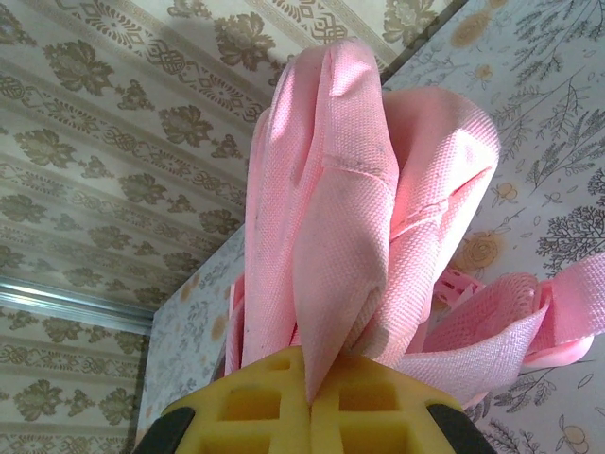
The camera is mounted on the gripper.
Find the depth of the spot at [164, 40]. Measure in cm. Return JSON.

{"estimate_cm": 41.7}

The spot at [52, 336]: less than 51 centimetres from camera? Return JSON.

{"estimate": false}

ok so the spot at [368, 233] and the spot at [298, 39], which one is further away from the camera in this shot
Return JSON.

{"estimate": "spot at [298, 39]"}

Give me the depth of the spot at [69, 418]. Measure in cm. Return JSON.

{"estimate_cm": 65.8}

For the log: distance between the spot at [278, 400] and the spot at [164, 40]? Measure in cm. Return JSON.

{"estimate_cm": 45.2}

